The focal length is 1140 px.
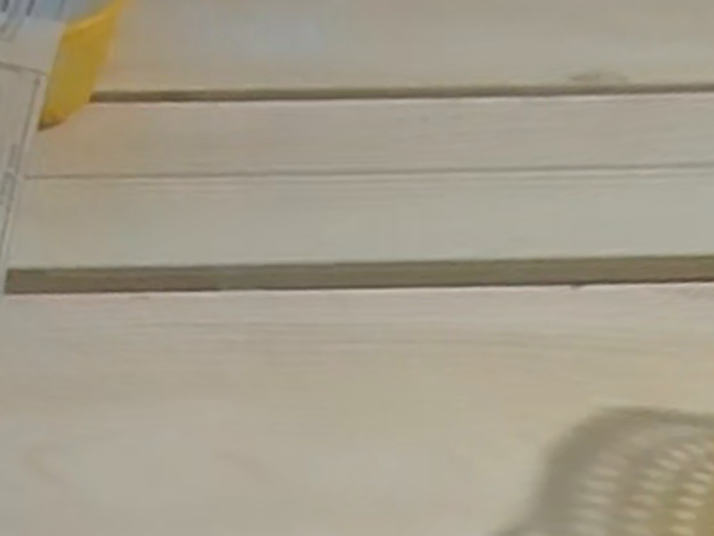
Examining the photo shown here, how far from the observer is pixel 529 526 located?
42.4cm

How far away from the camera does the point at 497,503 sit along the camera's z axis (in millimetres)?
430

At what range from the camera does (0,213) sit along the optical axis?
47.9 cm

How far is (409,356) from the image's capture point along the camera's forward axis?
1.614ft

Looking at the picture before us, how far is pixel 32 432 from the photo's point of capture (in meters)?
0.433

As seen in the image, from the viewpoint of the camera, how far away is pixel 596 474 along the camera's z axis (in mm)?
445

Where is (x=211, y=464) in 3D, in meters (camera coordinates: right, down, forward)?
(-0.057, 0.076, 0.431)

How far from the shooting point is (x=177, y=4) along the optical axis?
2.205ft

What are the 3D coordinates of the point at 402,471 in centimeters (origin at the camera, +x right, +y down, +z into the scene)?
(1.6, 7.9, 43.8)

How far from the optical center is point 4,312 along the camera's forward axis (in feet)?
1.545

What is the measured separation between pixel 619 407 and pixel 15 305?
254 millimetres

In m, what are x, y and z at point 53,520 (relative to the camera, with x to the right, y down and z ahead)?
(-0.112, 0.093, 0.402)

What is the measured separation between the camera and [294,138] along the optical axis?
603 millimetres
